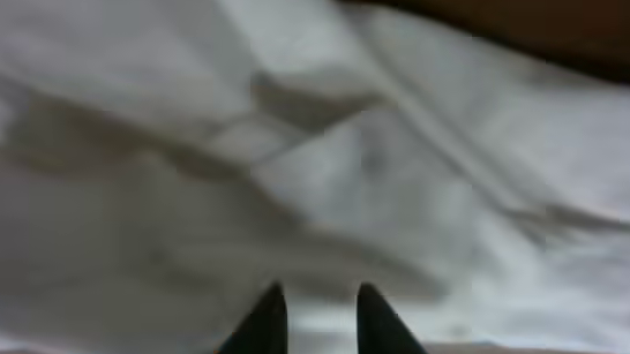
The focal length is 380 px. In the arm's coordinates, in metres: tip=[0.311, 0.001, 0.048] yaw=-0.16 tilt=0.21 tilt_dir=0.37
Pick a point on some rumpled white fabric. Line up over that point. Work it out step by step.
Rumpled white fabric: at (416, 171)
Spot straight below the gripper: (296, 204)
Error right in the image ≈ 0.050 m
Error up in the image ≈ 0.012 m
Image right, in the arm's axes = (cos(yaw), sin(yaw)) = (cos(-0.16), sin(-0.16)) = (0.987, -0.159)
Image up, in the arm's axes = (-sin(yaw), cos(yaw)) = (0.159, 0.987)
Move = error right · image right + error up · image up = 0.050 · (0.987, -0.159) + 0.012 · (0.159, 0.987) = (0.051, 0.004) m
Goal = tip + move = (0.311, 0.001) + (0.051, 0.004) = (0.362, 0.005) m
Length of the move = √(0.051² + 0.004²) = 0.051 m
Lined up before the move (within 0.02 m)? 0.051 ≥ 0.02, so no
